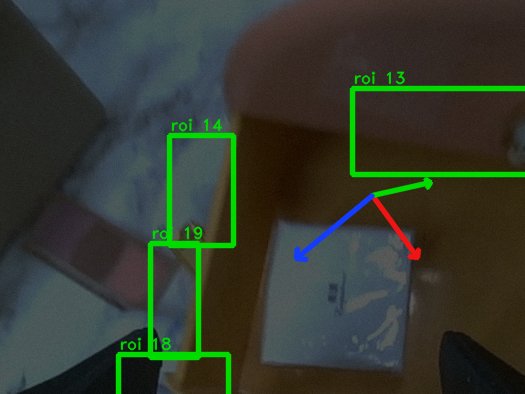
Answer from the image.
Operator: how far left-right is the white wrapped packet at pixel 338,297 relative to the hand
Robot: The left-right offset of the white wrapped packet at pixel 338,297 with respect to the end effector is 12 mm right.
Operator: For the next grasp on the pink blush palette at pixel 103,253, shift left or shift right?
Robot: Relative to the gripper, the pink blush palette at pixel 103,253 is on the left.
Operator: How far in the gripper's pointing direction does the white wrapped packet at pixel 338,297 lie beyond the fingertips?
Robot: In the gripper's forward direction, the gap from the tips to the white wrapped packet at pixel 338,297 measures 58 mm.
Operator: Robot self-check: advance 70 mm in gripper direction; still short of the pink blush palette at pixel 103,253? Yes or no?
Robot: yes
